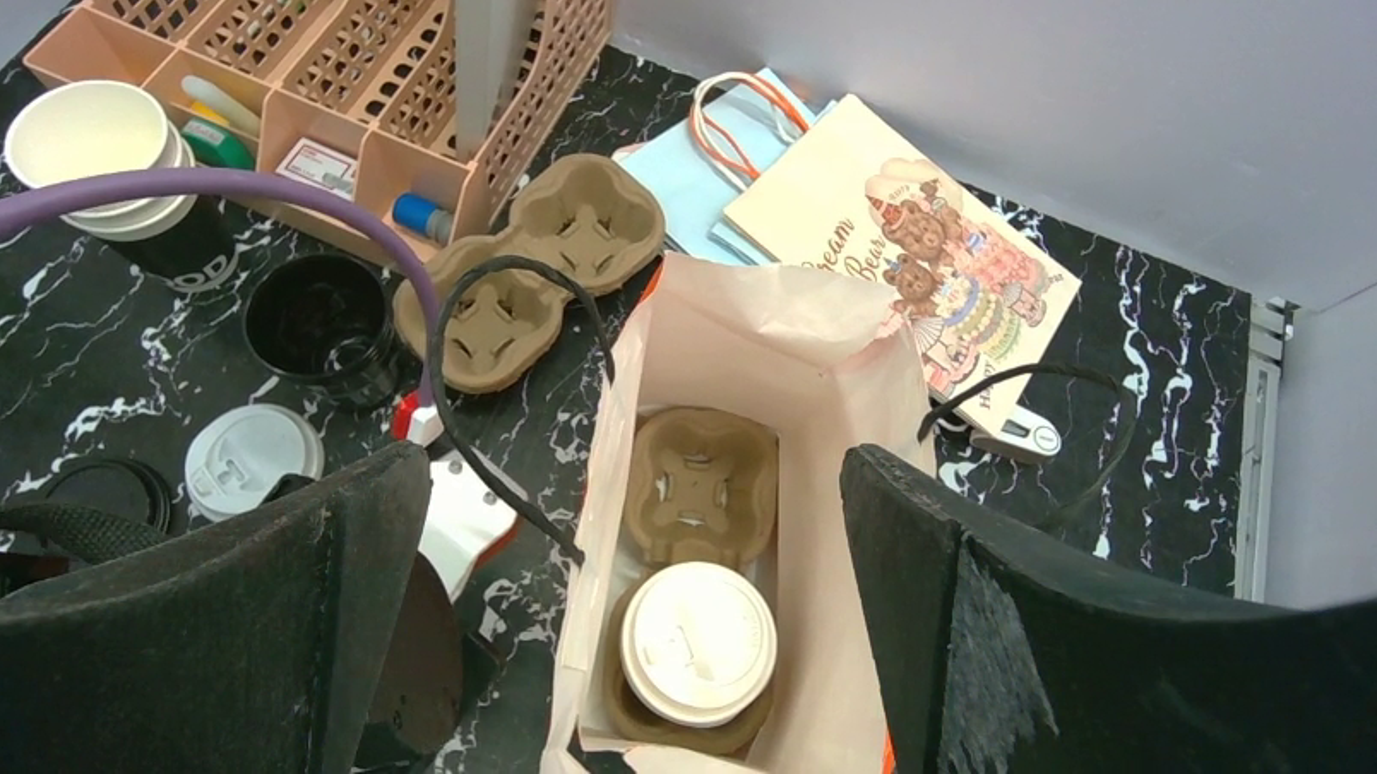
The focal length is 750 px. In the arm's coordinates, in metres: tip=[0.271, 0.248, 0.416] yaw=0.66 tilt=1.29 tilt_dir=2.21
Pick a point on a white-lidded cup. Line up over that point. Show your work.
White-lidded cup: at (701, 636)
Where the gripper would land: (611, 582)
Error right in the picture ≈ 0.053 m
Error up in the picture ≈ -0.013 m
Picture right, in the arm's axes = (cos(yaw), sin(yaw)) = (cos(0.66), sin(0.66)) = (0.790, 0.613)
Picture up, in the arm's axes = (-sin(yaw), cos(yaw)) = (-0.613, 0.790)
Move = error right × picture right + error up × picture up = 0.053 × (0.790, 0.613) + (-0.013) × (-0.613, 0.790) = (0.050, 0.022) m
Target = tip + move = (0.271, 0.248) + (0.050, 0.022) = (0.321, 0.270) m
Distance to move = √(0.050² + 0.022²) = 0.055 m
Lined up before the move (within 0.02 m)? 0.055 ≥ 0.02, so no
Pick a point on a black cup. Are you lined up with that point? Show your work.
Black cup: at (317, 312)
Where the gripper would land: (611, 582)
Error right in the picture ≈ -0.205 m
Error up in the picture ≈ 0.201 m
Picture right, in the arm's axes = (cos(yaw), sin(yaw)) = (cos(0.66), sin(0.66)) = (0.790, 0.613)
Picture up, in the arm's axes = (-sin(yaw), cos(yaw)) = (-0.613, 0.790)
Move = error right × picture right + error up × picture up = -0.205 × (0.790, 0.613) + 0.201 × (-0.613, 0.790) = (-0.285, 0.033) m
Target = tip + move = (0.271, 0.248) + (-0.285, 0.033) = (-0.014, 0.281) m
Distance to move = √((-0.285)² + 0.033²) = 0.287 m
Lined up (within 0.02 m)? 0.287 ≥ 0.02, so no
